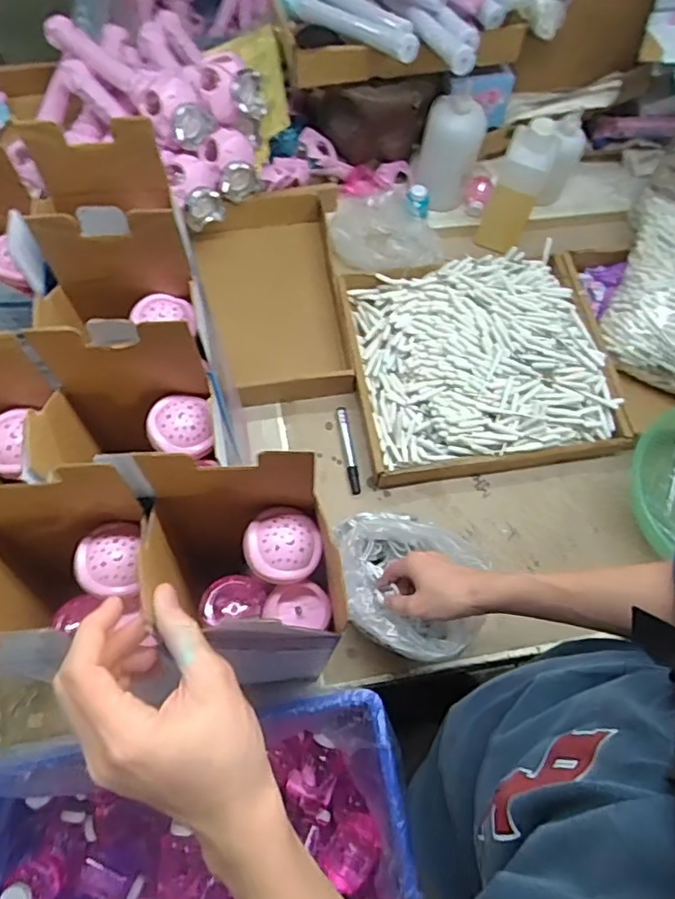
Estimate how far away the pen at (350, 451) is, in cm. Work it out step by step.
Opposite edges: (340, 407), (357, 495)
Real size across the view: about 13.3 cm
Size in pixels = sqrt((357 - 340)^2 + (495 - 407)^2) = 90 px
Focal length: about 590 px
Depth = focal length * real size / size in pixels = 590 * 13.3 / 90 = 87.2 cm
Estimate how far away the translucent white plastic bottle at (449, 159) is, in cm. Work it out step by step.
Opposite edges: (467, 93), (430, 210)
Real size across the view: about 21.2 cm
Size in pixels = sqrt((467 - 430)^2 + (210 - 93)^2) = 123 px
Depth = focal length * real size / size in pixels = 590 * 21.2 / 123 = 101.7 cm
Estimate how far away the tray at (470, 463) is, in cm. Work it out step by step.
Opposite edges: (357, 398), (609, 358)
Real size across the view: about 38.8 cm
Size in pixels = sqrt((609 - 357)^2 + (398 - 358)^2) = 255 px
Depth = focal length * real size / size in pixels = 590 * 38.8 / 255 = 89.8 cm
